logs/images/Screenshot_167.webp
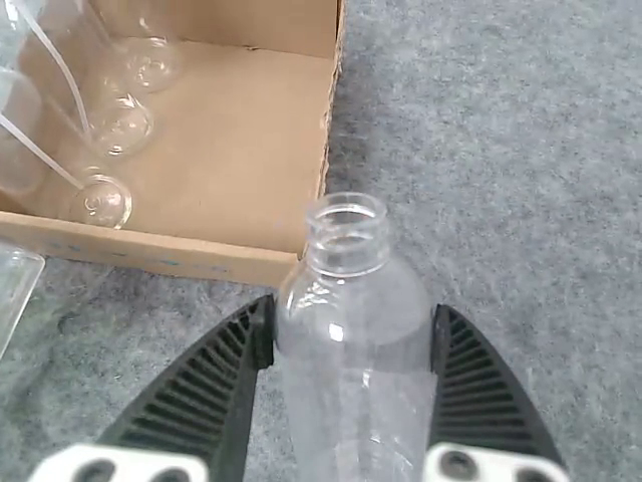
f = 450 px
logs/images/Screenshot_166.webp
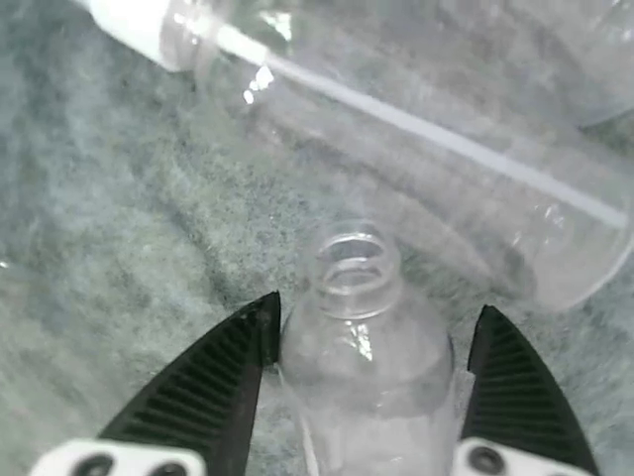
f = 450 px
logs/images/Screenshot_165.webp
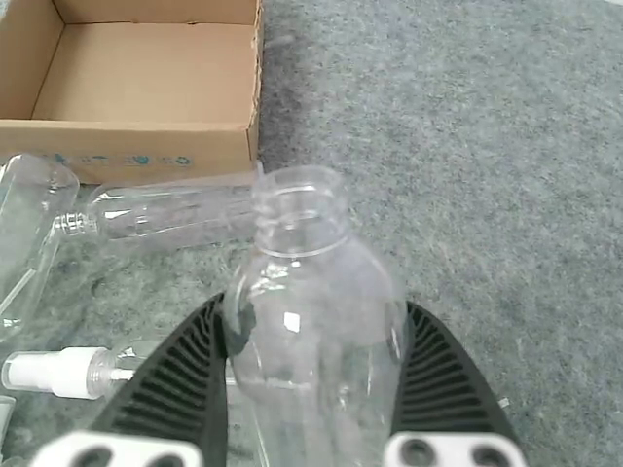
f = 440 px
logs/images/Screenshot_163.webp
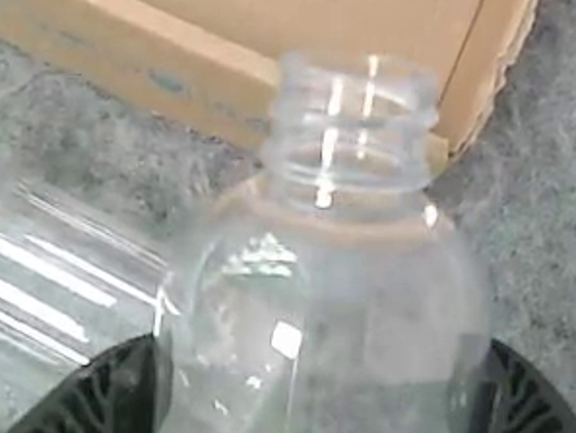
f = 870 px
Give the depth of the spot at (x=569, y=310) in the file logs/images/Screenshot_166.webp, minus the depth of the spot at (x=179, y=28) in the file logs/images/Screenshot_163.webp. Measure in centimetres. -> -3.8 cm
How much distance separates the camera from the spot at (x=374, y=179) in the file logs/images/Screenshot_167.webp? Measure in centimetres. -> 28.3 cm
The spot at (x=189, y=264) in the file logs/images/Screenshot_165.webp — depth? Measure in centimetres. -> 25.7 cm
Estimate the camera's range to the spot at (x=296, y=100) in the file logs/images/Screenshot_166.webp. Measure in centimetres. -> 12.3 cm
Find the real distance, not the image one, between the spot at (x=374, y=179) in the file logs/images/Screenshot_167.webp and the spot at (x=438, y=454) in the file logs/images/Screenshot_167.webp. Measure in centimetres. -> 22.1 cm
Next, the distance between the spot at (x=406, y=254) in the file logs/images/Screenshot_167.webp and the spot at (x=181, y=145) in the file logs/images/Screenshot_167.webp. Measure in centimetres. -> 15.6 cm
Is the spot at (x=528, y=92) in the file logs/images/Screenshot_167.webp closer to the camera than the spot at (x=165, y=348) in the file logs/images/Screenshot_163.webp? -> no
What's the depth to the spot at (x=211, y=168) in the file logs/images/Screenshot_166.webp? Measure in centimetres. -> 12.8 cm
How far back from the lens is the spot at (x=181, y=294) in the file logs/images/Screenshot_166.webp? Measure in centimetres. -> 14.1 cm
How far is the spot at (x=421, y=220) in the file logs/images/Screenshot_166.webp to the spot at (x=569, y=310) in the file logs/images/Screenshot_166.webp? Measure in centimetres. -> 6.1 cm
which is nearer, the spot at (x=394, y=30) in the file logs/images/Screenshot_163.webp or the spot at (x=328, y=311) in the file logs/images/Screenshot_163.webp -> the spot at (x=328, y=311) in the file logs/images/Screenshot_163.webp
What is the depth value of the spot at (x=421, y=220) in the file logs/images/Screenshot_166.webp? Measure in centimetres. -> 13.6 cm
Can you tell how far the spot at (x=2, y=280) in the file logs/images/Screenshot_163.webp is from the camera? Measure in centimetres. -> 22.3 cm
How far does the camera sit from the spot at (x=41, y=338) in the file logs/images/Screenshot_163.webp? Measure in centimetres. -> 22.0 cm
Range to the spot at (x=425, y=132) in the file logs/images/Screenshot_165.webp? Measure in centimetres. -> 29.9 cm
